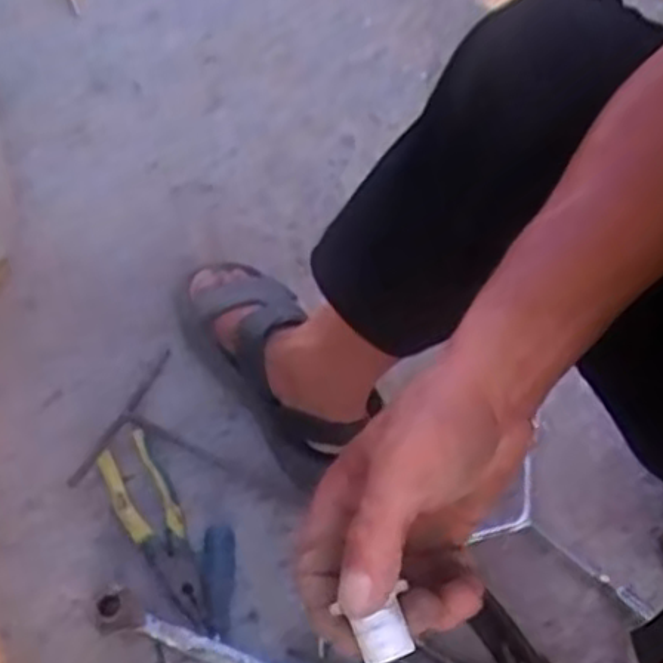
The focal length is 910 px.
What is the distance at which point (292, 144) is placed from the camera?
3.858 ft

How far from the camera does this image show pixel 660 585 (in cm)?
85.5

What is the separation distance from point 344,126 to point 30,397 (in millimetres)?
543

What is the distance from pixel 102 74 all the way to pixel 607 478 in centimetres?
82.2

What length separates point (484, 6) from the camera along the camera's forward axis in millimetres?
1390

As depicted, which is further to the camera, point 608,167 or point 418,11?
point 418,11

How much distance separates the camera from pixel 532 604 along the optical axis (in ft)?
2.72

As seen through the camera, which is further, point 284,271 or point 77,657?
point 284,271

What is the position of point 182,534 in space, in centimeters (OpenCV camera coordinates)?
(-13.8, 18.8, 83.6)

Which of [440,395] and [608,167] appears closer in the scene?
[440,395]

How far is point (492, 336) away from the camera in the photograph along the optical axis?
41.2 centimetres

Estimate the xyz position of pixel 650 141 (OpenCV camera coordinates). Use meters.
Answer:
(0.151, -0.090, 0.433)

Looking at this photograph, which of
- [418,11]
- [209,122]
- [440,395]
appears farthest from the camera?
[418,11]

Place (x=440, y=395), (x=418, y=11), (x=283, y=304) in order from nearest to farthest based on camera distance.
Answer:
1. (x=440, y=395)
2. (x=283, y=304)
3. (x=418, y=11)

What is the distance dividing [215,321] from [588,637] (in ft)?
1.49

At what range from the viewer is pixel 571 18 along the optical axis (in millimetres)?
539

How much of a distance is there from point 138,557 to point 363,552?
0.52 meters

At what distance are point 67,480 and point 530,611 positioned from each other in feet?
1.47

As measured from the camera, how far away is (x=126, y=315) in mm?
978

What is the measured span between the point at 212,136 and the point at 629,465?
641mm

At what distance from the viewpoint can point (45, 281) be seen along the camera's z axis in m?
0.97

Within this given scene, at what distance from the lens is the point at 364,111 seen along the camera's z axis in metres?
1.24

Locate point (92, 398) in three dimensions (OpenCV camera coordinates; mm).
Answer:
(-242, 68, 914)
